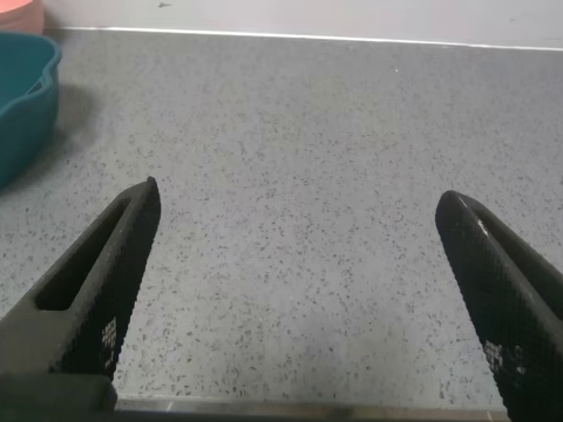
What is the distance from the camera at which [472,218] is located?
0.339ft

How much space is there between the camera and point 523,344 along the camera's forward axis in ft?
0.264

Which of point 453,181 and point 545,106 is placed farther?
point 545,106

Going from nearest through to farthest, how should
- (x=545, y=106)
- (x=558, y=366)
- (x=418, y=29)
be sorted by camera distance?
(x=558, y=366) → (x=545, y=106) → (x=418, y=29)

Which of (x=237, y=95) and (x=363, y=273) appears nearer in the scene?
(x=363, y=273)

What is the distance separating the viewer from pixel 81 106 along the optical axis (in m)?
0.442

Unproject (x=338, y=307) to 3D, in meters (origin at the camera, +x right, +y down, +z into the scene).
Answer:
(0.041, 0.070, 0.276)

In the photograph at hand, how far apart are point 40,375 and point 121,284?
31 millimetres

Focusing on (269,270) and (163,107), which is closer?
(269,270)

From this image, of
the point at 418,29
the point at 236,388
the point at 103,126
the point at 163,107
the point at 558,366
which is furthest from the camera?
the point at 418,29

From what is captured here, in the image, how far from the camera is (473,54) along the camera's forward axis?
0.615 m

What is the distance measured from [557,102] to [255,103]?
1.313 ft

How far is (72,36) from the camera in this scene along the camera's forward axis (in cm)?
58.0

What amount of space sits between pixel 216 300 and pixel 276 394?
0.077 meters

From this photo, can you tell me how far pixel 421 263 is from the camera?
31.0 cm

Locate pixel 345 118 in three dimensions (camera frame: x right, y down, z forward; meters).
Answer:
(0.075, -0.109, 0.455)

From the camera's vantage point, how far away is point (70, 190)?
0.342 metres

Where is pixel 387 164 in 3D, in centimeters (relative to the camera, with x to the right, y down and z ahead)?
(10.9, -4.8, 39.9)

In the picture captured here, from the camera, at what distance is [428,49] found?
0.617 metres

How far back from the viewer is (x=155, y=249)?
30.1 centimetres

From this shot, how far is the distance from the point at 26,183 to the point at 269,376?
0.286 m

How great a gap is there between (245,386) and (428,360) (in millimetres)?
121

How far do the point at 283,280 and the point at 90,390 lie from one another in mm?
235
